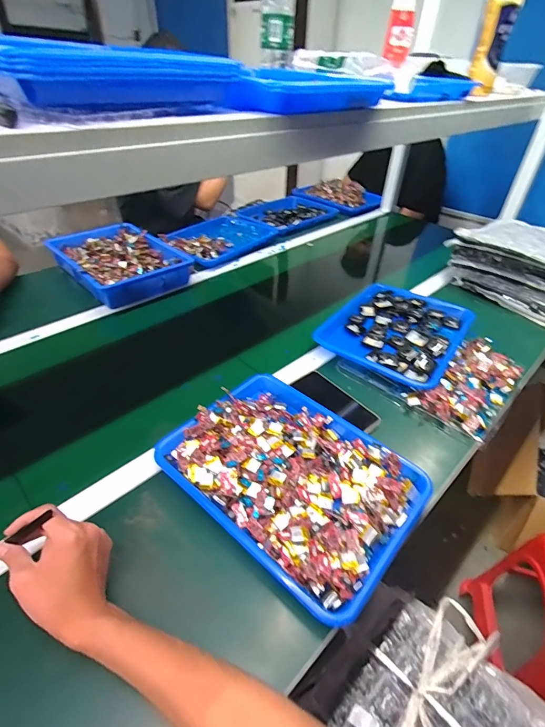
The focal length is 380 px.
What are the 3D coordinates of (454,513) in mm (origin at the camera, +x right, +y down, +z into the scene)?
(598, 493, 1248)

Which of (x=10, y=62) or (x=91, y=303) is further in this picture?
(x=91, y=303)

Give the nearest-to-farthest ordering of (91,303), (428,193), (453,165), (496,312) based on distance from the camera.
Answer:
(91,303), (496,312), (428,193), (453,165)

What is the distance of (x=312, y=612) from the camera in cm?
40.0

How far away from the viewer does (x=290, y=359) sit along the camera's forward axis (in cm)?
77.2

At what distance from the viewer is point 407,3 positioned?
2.888ft

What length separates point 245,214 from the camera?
4.410ft

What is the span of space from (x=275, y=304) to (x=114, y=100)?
5.863ft

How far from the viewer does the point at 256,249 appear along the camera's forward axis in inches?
44.05

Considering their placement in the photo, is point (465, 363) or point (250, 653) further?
point (465, 363)

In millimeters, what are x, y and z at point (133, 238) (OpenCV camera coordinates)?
(-374, -337, 1023)

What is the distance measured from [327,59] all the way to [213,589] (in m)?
0.814

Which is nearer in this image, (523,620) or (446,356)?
(446,356)

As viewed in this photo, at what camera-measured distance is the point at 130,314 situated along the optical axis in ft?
2.828

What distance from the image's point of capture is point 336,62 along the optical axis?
633 mm

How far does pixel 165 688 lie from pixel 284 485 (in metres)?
0.246

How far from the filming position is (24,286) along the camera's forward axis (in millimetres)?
849

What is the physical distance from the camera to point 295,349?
77.7cm

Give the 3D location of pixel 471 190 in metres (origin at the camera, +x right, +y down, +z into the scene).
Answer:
(0.933, -0.815, 1.789)

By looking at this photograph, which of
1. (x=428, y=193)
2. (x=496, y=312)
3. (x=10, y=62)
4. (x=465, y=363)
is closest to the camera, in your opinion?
(x=10, y=62)

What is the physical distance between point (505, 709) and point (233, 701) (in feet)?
1.687

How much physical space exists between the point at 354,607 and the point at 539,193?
1645 millimetres

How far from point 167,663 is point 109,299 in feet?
2.292
